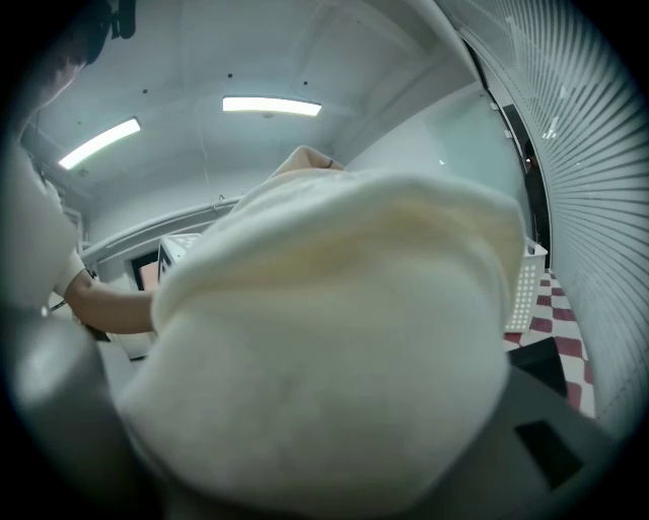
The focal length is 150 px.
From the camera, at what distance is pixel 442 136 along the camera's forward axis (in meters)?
1.312

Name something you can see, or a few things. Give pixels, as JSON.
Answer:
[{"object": "cream cloth", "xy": [326, 355]}]

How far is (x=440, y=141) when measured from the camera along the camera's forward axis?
1361 millimetres

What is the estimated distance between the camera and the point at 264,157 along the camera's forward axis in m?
2.570

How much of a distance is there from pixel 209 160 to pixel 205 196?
27.67 inches

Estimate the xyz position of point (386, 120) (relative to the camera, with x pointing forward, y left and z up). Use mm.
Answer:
(1848, -953, 2192)

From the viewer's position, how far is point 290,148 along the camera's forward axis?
2775 millimetres

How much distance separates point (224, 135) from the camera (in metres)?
1.995

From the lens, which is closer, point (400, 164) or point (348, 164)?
point (400, 164)

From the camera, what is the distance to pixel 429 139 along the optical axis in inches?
57.76

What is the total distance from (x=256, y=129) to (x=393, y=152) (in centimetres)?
243.8

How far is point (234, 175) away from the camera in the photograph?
2.368 metres

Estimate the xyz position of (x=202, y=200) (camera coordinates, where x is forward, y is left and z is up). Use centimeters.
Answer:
(213.3, 215.9, 100.3)

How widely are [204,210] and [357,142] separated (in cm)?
295.4

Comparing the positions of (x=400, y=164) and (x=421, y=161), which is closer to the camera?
(x=421, y=161)

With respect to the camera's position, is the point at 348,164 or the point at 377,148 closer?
the point at 377,148

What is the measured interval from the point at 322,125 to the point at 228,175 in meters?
2.081

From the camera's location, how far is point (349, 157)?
9.213 ft
